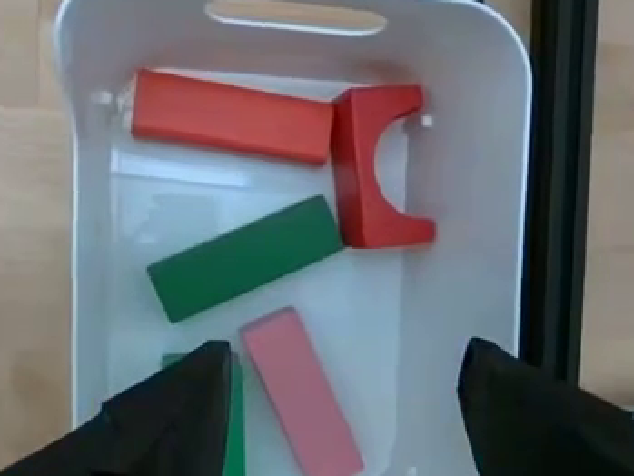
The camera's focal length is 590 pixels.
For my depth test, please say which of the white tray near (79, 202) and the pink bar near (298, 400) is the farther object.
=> pink bar
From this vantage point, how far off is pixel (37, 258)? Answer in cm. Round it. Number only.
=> 23
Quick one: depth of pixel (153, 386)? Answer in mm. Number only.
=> 80
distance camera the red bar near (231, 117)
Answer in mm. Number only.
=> 227
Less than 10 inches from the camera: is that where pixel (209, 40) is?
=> Yes.
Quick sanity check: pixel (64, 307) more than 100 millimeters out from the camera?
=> Yes.
